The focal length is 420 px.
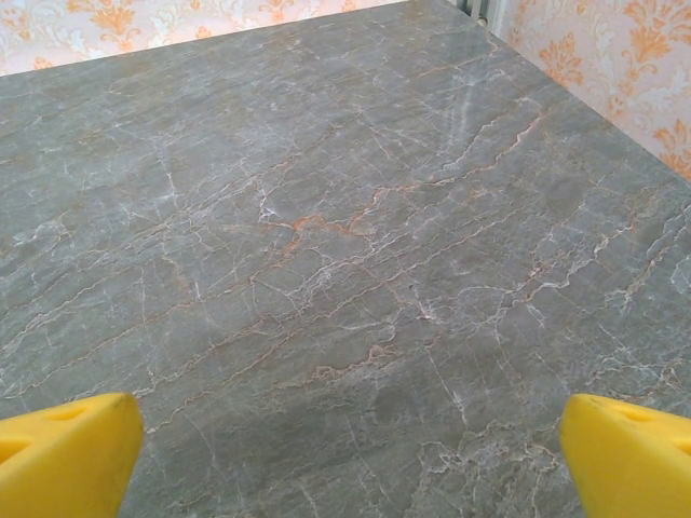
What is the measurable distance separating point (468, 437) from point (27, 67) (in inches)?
17.74

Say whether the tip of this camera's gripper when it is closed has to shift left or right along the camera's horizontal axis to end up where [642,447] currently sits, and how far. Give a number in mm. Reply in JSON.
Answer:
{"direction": "right", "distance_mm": 48}

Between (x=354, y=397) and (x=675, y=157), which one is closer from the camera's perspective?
(x=354, y=397)

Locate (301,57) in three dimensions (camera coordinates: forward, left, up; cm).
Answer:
(34.5, 4.0, 16.3)

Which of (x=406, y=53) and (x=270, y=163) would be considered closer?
(x=270, y=163)

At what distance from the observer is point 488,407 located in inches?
6.13

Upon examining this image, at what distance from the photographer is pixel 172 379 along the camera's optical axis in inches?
6.67

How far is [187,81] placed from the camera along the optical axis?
0.330m

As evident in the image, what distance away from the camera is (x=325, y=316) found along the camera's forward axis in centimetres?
18.5

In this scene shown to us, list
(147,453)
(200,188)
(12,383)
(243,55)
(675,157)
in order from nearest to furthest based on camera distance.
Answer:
(147,453) < (12,383) < (200,188) < (675,157) < (243,55)

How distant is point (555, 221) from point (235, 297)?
0.533 feet

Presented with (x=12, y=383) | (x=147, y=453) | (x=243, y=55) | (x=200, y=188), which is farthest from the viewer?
(x=243, y=55)

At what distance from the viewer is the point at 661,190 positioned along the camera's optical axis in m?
0.225

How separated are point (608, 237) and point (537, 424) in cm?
10.7

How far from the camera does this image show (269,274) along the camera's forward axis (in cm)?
20.1

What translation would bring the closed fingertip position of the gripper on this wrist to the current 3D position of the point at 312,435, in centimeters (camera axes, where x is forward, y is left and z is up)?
(5.9, 1.4, -3.0)

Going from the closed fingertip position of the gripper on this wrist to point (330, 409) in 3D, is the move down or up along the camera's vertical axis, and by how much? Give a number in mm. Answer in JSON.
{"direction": "down", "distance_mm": 23}

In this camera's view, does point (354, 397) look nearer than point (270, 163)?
Yes

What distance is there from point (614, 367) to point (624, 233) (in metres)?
0.077

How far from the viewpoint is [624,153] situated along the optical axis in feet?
0.808

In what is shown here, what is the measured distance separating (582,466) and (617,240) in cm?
15.3

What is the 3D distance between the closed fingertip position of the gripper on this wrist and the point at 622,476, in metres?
0.052

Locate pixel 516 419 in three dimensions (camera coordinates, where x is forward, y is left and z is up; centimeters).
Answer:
(15.3, -6.1, -6.0)

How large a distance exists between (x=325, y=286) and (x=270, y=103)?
0.557 ft

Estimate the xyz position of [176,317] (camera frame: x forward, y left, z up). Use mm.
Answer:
(188, 78, -28)

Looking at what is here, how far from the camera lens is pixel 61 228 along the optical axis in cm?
22.9

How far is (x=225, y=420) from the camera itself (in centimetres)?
15.8
